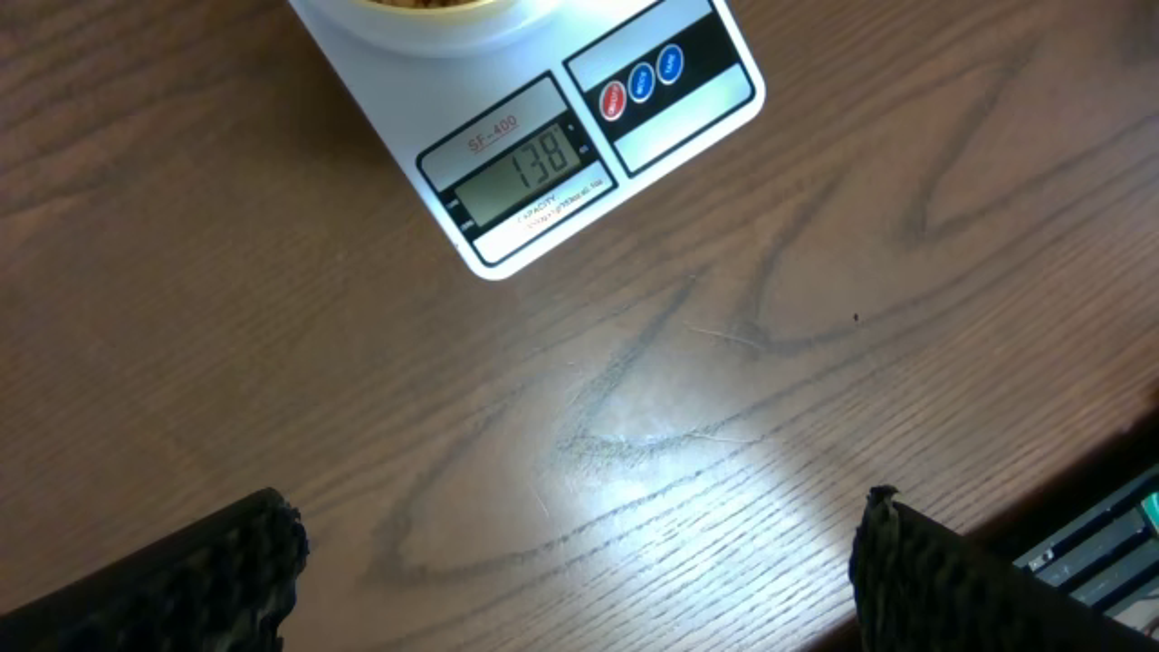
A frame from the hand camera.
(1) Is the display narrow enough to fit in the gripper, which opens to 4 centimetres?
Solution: yes
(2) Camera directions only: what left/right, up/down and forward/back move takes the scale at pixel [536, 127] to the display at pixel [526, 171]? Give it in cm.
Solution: left 0.5 centimetres, down 1.7 centimetres, forward 0.4 centimetres
